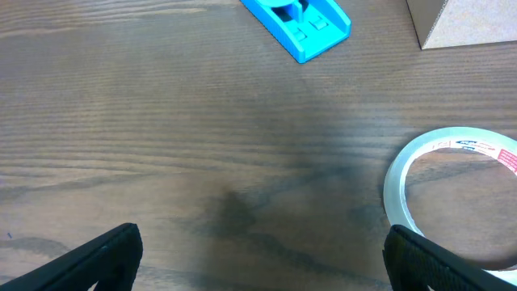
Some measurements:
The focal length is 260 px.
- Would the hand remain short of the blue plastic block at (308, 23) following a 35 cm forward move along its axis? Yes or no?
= no
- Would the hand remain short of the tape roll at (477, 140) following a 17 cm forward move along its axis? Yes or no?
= no
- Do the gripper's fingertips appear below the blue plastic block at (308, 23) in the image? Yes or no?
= yes
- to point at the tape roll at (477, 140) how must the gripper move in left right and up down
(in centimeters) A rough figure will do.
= right by 14, then up by 0
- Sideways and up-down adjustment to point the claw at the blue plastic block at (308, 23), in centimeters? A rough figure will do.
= right by 4, then up by 7
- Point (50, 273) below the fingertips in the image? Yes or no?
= yes
